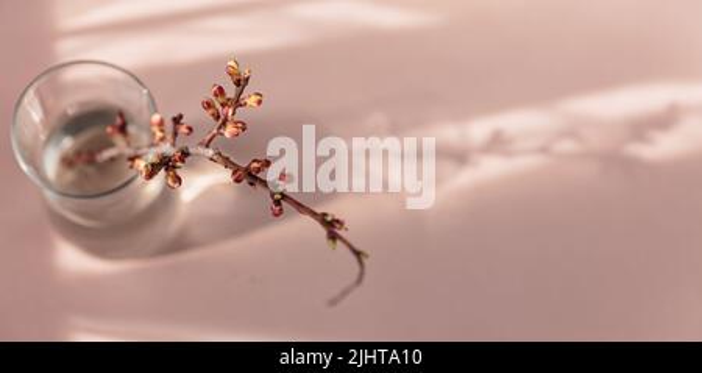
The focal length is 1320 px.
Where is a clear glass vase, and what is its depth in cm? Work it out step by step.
Pixel: (91, 186)
Edge pixels: (55, 66), (130, 255)
Size in the image = √((130 − 55)² + (255 − 66)²) = 203 px
Real size ≈ 10.5 cm
Depth = focal length × real size ÷ size in the image = 1320 × 10.5 ÷ 203 = 68.3 cm
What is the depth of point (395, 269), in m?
0.70
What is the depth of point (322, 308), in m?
0.69
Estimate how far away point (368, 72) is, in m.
0.72
